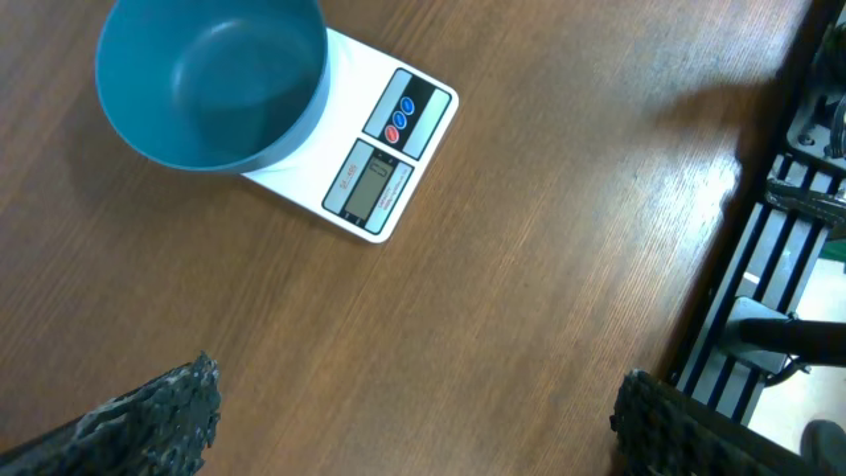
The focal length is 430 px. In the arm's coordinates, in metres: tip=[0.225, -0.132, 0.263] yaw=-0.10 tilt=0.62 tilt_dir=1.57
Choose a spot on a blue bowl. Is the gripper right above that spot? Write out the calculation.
Blue bowl: at (213, 85)
Going straight down, the gripper lands at: (444, 329)
Offset right in the image ~ -0.196 m
Offset up in the image ~ 0.201 m
Image right, in the arm's axes = (cos(yaw), sin(yaw)) = (cos(-0.10), sin(-0.10)) = (0.995, -0.100)
Image up, in the arm's axes = (-sin(yaw), cos(yaw)) = (0.100, 0.995)
Move = offset right * image right + offset up * image up = -0.196 * (0.995, -0.100) + 0.201 * (0.100, 0.995) = (-0.175, 0.220) m
Target = tip + move = (0.225, -0.132) + (-0.175, 0.220) = (0.050, 0.088) m
Length of the move = sqrt((-0.175)**2 + 0.220**2) = 0.281 m
Lined up (within 0.02 m)? 0.281 >= 0.02, so no
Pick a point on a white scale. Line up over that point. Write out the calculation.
White scale: at (350, 173)
Going straight down, the gripper lands at: (444, 329)
Offset right in the image ~ -0.079 m
Offset up in the image ~ 0.130 m
Image right, in the arm's axes = (cos(yaw), sin(yaw)) = (cos(-0.10), sin(-0.10)) = (0.995, -0.100)
Image up, in the arm's axes = (-sin(yaw), cos(yaw)) = (0.100, 0.995)
Move = offset right * image right + offset up * image up = -0.079 * (0.995, -0.100) + 0.130 * (0.100, 0.995) = (-0.066, 0.137) m
Target = tip + move = (0.225, -0.132) + (-0.066, 0.137) = (0.159, 0.005) m
Length of the move = sqrt((-0.066)**2 + 0.137**2) = 0.152 m
Lined up before the move (within 0.02 m)? 0.152 >= 0.02, so no
